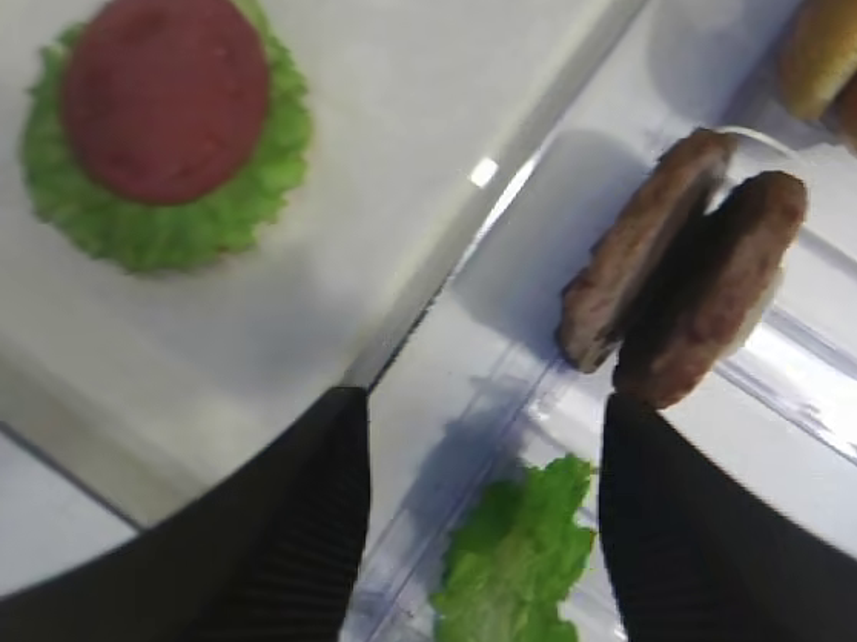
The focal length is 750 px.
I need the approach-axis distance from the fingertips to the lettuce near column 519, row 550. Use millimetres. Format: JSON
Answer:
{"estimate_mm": 94}
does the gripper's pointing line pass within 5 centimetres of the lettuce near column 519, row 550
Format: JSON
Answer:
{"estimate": false}
